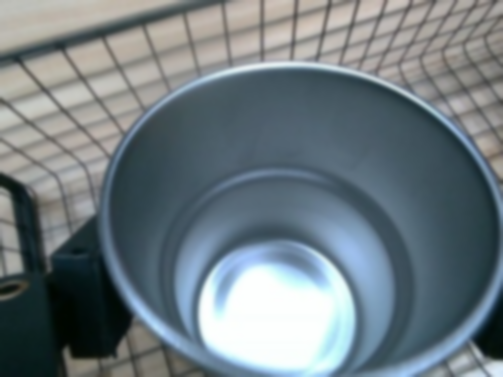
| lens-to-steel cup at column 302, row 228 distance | 11.2 cm |
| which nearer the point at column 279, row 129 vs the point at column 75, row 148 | The point at column 279, row 129 |
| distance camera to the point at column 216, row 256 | 11.1 cm |
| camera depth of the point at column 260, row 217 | 11.0 cm |
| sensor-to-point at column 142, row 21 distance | 10.5 cm |
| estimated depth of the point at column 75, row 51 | 19.2 cm |
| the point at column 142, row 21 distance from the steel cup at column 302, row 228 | 8.3 cm |
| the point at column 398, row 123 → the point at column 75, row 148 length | 15.2 cm |
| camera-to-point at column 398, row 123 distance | 7.9 cm |
